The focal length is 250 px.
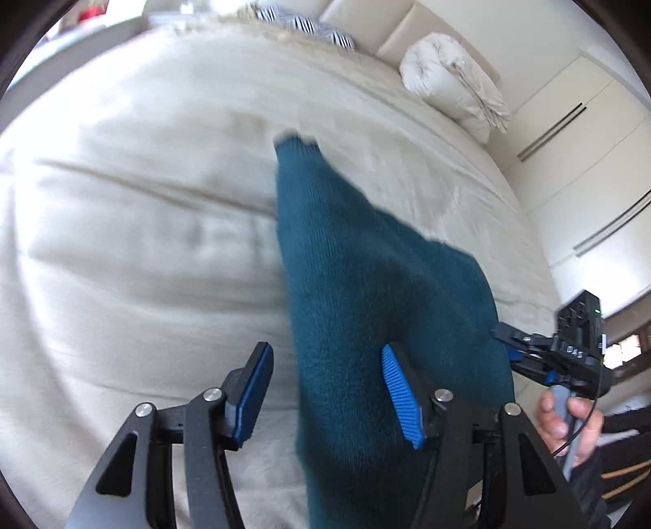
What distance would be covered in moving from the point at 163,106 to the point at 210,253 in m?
0.192

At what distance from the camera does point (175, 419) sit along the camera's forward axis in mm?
61

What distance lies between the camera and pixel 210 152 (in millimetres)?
172

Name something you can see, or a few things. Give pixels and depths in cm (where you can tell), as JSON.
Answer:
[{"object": "teal knit garment", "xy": [366, 284]}, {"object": "cream bedspread", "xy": [142, 244], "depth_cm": 11.6}]

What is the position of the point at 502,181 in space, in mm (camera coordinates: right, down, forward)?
(903, -510, 972)

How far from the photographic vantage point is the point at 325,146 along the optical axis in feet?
0.867

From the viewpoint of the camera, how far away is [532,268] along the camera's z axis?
57.6cm

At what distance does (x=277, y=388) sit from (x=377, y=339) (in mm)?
60

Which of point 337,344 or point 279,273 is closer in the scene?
point 337,344

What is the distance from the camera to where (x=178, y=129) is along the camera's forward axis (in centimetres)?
16.6

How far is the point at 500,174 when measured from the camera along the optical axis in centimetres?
107.2

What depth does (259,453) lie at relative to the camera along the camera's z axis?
102 mm

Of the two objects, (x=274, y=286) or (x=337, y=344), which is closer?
(x=337, y=344)

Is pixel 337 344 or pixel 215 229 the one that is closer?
pixel 337 344

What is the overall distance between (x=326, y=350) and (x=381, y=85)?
3.293 feet

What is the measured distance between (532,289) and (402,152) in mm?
484

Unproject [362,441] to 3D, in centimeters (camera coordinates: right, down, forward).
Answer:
(1.6, 7.1, 9.4)

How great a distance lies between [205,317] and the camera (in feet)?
0.396
